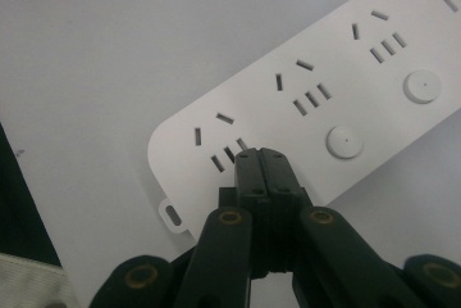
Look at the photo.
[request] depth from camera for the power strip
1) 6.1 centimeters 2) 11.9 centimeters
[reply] 2
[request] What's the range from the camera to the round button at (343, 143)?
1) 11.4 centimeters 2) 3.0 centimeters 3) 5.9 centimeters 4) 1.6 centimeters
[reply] 1
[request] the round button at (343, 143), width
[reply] 1.4 centimeters
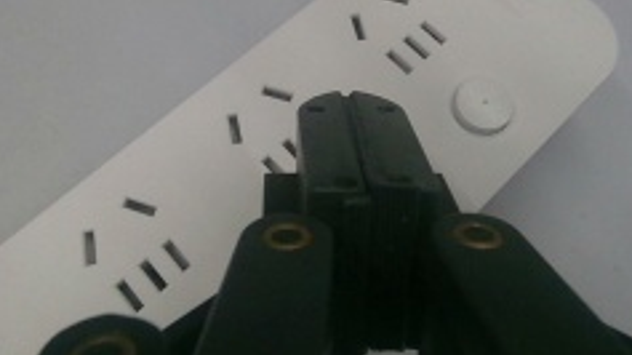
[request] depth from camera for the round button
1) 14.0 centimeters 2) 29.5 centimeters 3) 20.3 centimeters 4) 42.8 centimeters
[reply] 1
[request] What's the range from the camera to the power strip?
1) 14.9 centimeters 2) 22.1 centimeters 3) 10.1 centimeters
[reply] 1
